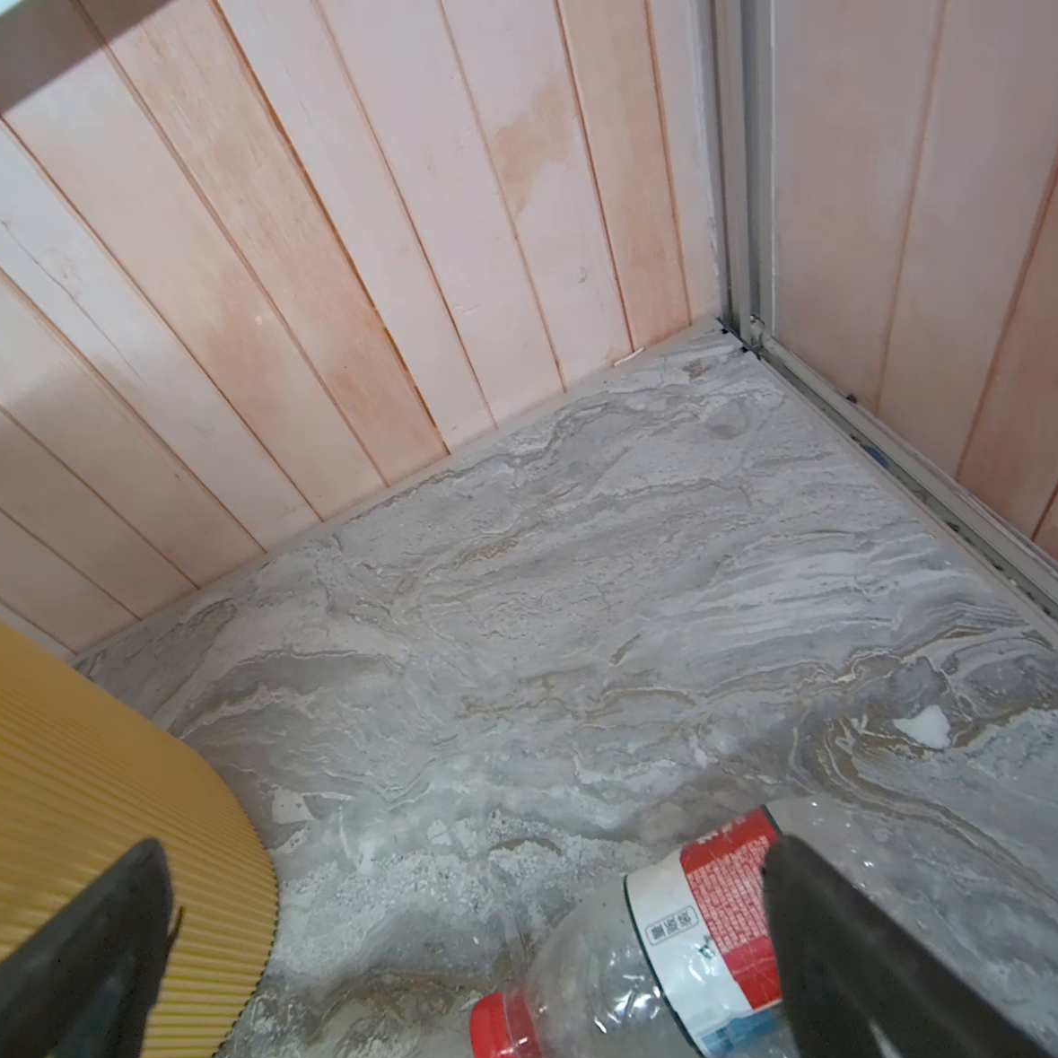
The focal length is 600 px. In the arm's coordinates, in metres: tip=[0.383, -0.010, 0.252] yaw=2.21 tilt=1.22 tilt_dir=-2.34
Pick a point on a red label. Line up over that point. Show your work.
Red label: pixel (660, 953)
Spot straight below the gripper: (670, 1008)
Error right in the image ~ 0.000 m
Error up in the image ~ 0.015 m
Image right, in the arm's axes = (cos(yaw), sin(yaw)) = (cos(2.21), sin(2.21)) = (-0.597, 0.803)
Image up, in the arm's axes = (-sin(yaw), cos(yaw)) = (-0.803, -0.597)
Move = error right * image right + error up * image up = 0.000 * (-0.597, 0.803) + 0.015 * (-0.803, -0.597) = (-0.012, -0.009) m
Target = tip + move = (0.383, -0.010) + (-0.012, -0.009) = (0.371, -0.019) m
Distance to move = sqrt((-0.012)**2 + (-0.009)**2) = 0.015 m
Already lined up (within 0.02 m)? 0.015 < 0.02, so yes
